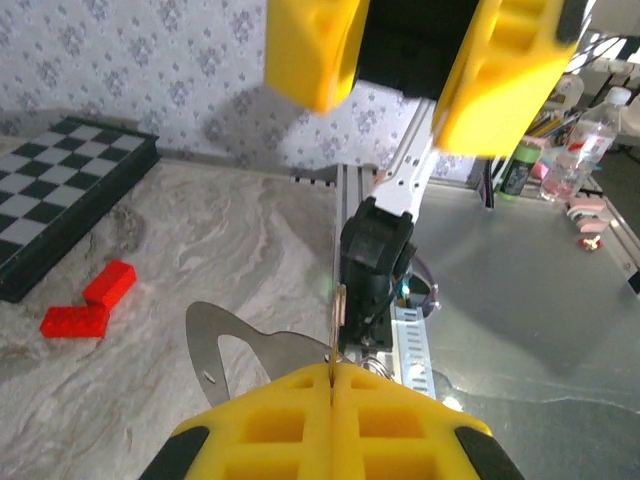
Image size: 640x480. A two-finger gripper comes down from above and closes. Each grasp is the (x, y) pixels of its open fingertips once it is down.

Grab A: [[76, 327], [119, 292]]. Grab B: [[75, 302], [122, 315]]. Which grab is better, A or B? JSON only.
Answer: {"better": "B", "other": "too_narrow"}

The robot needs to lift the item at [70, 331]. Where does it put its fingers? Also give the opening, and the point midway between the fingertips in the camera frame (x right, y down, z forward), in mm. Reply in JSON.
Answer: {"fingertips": [[79, 300], [121, 308]], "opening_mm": 54, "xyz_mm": [-277, 79, 480]}

